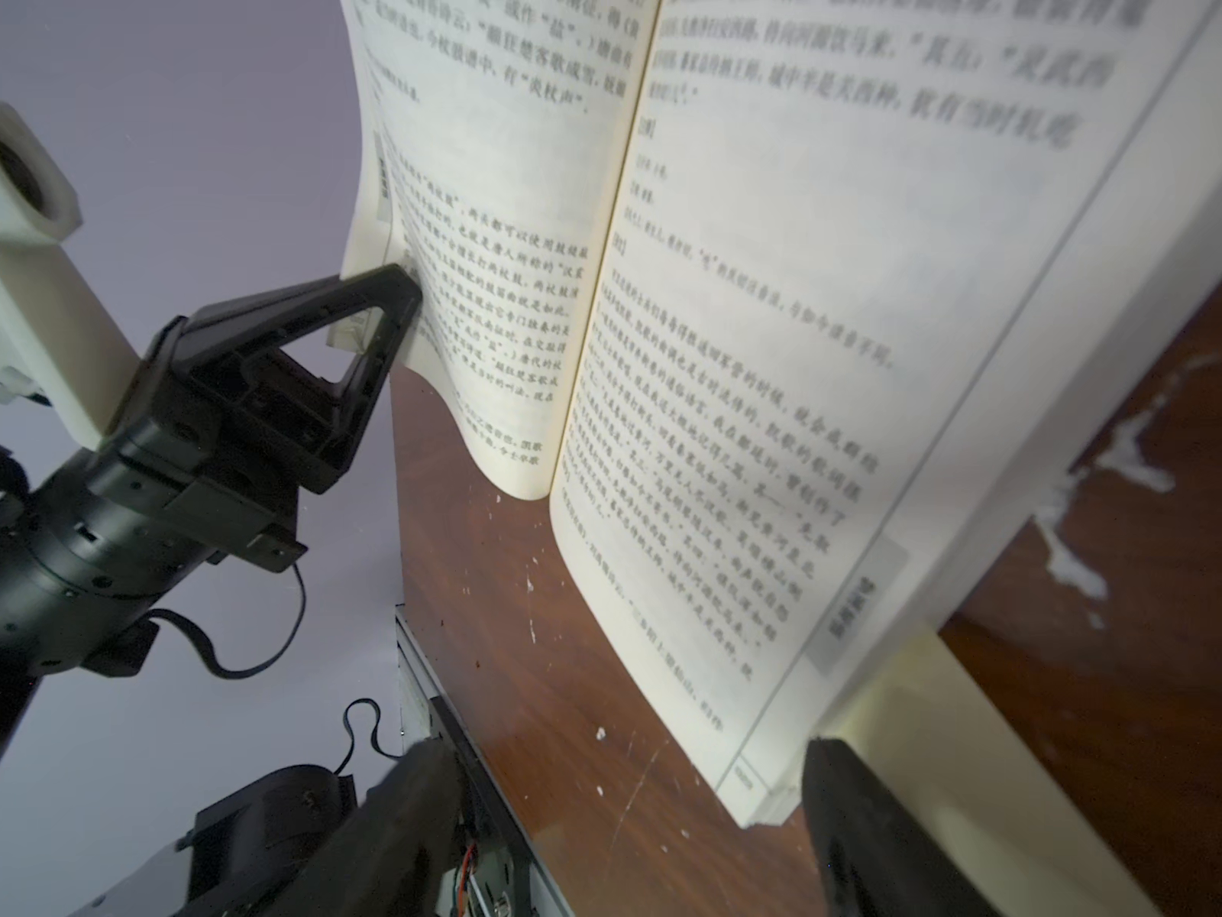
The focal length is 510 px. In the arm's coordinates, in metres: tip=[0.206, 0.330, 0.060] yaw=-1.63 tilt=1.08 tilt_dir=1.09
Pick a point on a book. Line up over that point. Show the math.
Book: pixel (810, 256)
Where the gripper would land: (790, 692)
Error right in the picture: about 0.010 m
Error up in the picture: about 0.086 m
Picture right, in the arm's axes = (cos(yaw), sin(yaw)) = (cos(-1.63), sin(-1.63)) = (-0.059, -0.998)
Picture up, in the arm's axes = (-sin(yaw), cos(yaw)) = (0.998, -0.059)
Move = error right * picture right + error up * picture up = 0.010 * (-0.059, -0.998) + 0.086 * (0.998, -0.059) = (0.085, -0.015) m
Goal = tip + move = (0.206, 0.330) + (0.085, -0.015) = (0.291, 0.315) m
Length of the move = sqrt(0.085^2 + (-0.015)^2) = 0.086 m
Lined up before the move (within 0.02 m)? 0.086 >= 0.02, so no
